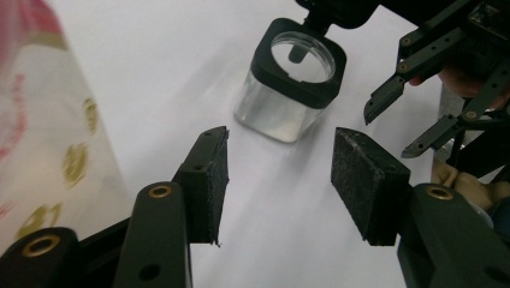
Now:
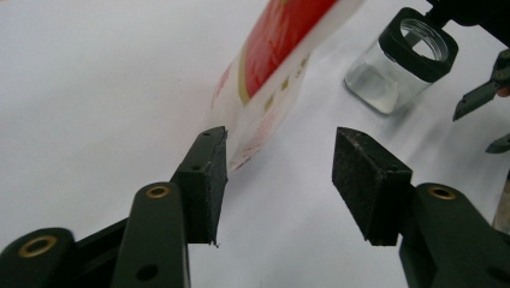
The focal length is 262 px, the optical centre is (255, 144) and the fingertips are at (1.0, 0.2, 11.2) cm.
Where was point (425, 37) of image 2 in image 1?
[310, 48]
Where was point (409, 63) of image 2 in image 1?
[293, 91]
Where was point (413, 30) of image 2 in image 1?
[295, 42]
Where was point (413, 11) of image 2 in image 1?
[287, 21]
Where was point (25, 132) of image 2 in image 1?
out of view
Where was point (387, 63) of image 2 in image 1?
[271, 94]
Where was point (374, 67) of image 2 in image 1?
[261, 99]
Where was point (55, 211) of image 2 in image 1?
out of view
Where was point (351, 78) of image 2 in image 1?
[242, 111]
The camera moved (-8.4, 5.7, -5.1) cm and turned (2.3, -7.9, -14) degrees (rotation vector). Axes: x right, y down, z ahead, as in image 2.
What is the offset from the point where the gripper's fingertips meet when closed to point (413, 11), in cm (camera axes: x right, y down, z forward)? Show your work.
Match in image 1: (287, 21)
Lens distortion: small
With the camera's turn undone = (287, 21) rotated by (-2.3, 7.9, 14) degrees = (352, 45)
Parallax in x = 352 - 413 = -61 px
Pixels from centre = 352 - 255 = 97 px
Depth = (focal length * move right - pixels from centre * move ahead) / parallax = (262 * (-8.4) - 97 * (-5.1)) / (-61) = (-2200.8 - (-494.7)) / (-61) = -1706.1 / (-61) = 28.0 cm
Right of the camera ≈ 17.1 cm
Down from the camera ≈ -14.4 cm
From the fingertips = (right, down, depth) - fingertips = (17.1, -14.4, 28.0) - (1.0, 0.2, 11.2) = (16.1, -14.6, 16.8) cm
Between the fingers? no
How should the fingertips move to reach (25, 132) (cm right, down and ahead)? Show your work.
Match in image 1: out of view, so can't triangulate
Estimated depth ≈ 20.1 cm
Right of the camera ≈ -17.8 cm
Down from the camera ≈ -0.9 cm
From the fingertips = (right, down, depth) - fingertips = (-17.8, -0.9, 20.1) - (1.0, 0.2, 11.2) = (-18.8, -1.1, 8.9) cm
Between the fingers? no
